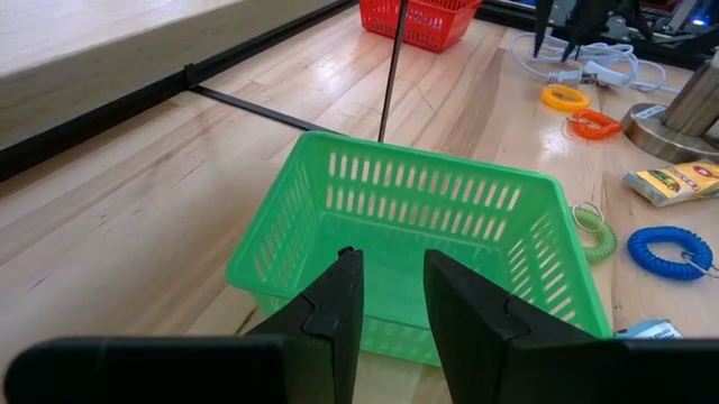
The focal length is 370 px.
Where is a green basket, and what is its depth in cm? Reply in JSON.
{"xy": [388, 200], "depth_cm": 23.7}
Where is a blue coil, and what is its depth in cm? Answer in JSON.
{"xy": [680, 271], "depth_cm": 23.9}
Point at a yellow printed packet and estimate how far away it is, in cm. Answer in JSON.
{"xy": [680, 183], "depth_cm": 29.1}
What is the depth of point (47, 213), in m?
0.234
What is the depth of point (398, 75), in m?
0.432
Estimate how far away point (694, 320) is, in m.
0.220
